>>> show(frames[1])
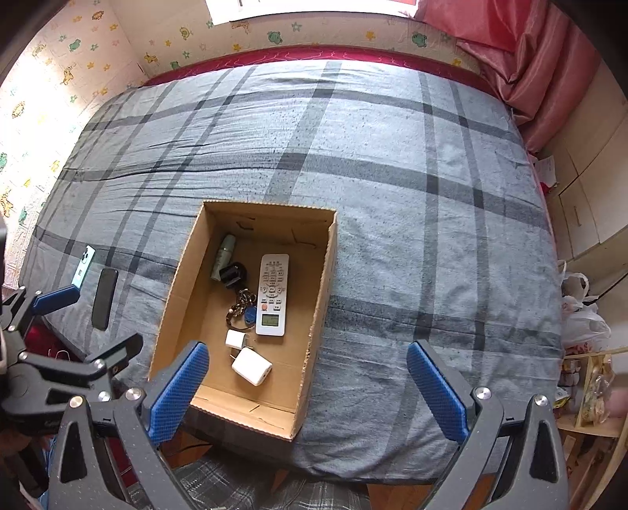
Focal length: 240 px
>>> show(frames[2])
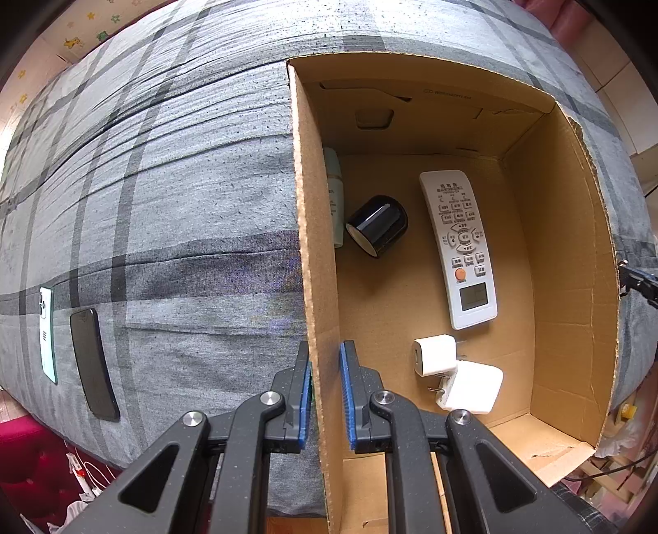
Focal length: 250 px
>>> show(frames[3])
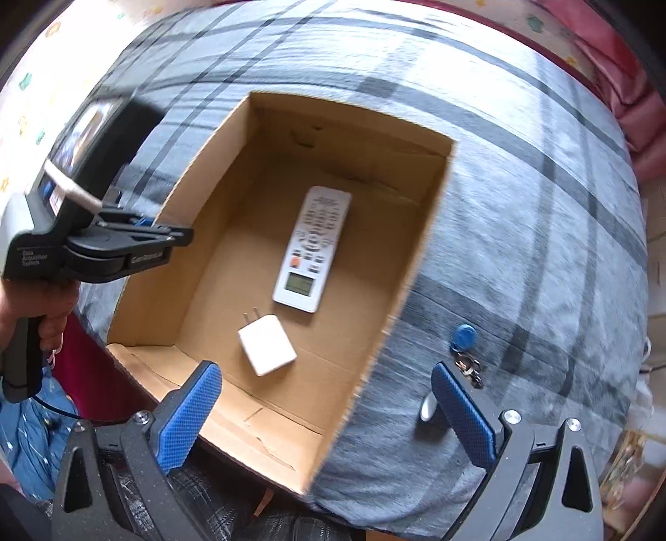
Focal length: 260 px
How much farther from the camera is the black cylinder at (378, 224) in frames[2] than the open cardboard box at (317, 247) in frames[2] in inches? 2.6 inches more distance.
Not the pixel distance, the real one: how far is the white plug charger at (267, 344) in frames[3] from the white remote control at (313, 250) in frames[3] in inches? roughly 4.1 inches
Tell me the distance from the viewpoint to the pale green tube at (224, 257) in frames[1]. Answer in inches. 16.5 inches from the camera.
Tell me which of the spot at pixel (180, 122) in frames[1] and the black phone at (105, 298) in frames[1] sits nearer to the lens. The black phone at (105, 298) in frames[1] is closer to the camera.
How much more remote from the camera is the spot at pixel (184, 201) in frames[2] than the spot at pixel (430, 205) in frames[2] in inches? The spot at pixel (184, 201) in frames[2] sits 1.6 inches further back.
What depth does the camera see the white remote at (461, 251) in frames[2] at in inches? I'd estimate 7.2 inches.
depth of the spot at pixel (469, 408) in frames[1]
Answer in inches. About 2.5 inches.
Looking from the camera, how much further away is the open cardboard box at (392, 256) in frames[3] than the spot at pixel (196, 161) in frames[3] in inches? Approximately 2.8 inches.
